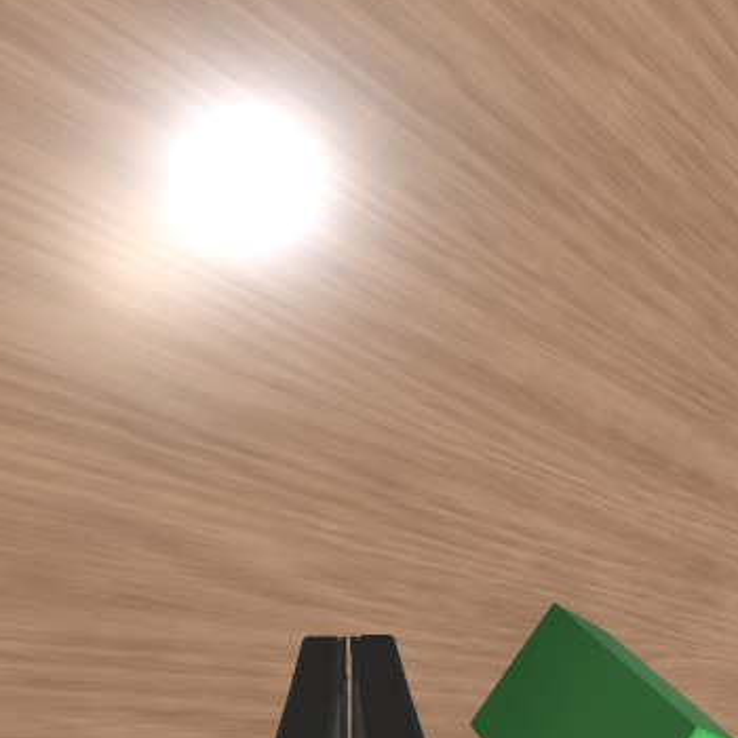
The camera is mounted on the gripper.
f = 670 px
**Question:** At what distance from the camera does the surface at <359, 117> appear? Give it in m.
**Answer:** 0.159 m

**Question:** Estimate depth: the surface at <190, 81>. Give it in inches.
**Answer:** 5.5 in

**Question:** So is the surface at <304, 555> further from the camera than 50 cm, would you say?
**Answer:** no

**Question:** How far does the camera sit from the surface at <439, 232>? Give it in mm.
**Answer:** 180 mm

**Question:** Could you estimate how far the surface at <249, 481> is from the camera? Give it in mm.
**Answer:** 177 mm

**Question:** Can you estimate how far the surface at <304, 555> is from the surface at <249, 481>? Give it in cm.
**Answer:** 3.2 cm

